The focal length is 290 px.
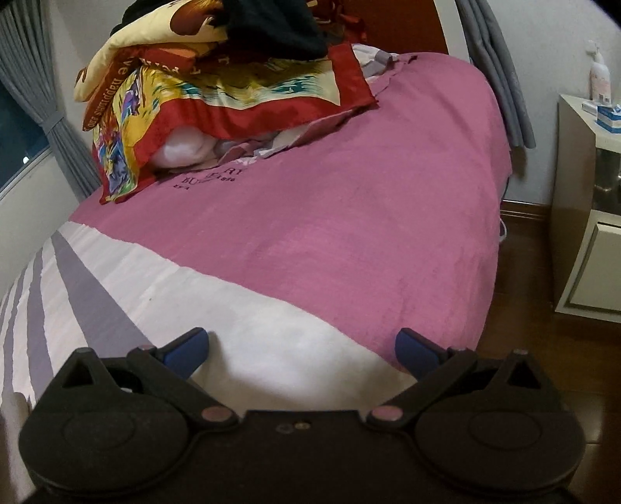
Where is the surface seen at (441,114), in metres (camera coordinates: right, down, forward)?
(0.150, -0.171, 0.260)

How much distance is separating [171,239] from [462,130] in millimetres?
325

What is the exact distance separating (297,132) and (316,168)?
122 millimetres

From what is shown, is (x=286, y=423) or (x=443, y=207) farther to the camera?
(x=443, y=207)

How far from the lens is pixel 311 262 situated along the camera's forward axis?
162mm

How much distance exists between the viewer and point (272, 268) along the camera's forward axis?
171 mm

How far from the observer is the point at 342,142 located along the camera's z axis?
0.289 m

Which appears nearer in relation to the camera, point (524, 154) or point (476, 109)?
point (476, 109)

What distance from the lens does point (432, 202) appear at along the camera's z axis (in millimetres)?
181

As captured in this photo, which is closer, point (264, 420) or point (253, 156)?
point (264, 420)

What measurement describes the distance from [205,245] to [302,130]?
0.216 meters

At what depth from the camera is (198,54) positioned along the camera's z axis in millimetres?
304

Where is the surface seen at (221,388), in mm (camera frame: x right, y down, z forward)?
(-40, 56, 118)

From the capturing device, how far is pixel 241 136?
0.385m

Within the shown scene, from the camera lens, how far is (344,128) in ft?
1.051

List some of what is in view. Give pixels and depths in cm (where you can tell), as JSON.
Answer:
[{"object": "bed cover", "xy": [349, 232], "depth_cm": 17.2}, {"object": "white bedside cabinet", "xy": [585, 216]}]

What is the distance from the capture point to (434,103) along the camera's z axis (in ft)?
0.906

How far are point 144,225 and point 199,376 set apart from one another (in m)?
0.297
